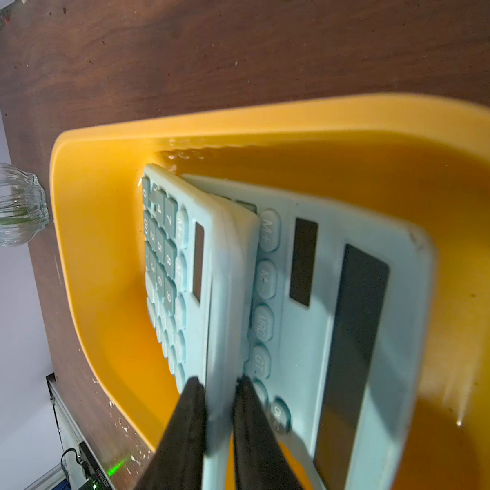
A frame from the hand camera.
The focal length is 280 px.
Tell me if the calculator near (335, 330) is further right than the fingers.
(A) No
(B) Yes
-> (B) Yes
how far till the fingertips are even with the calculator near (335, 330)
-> 10 mm
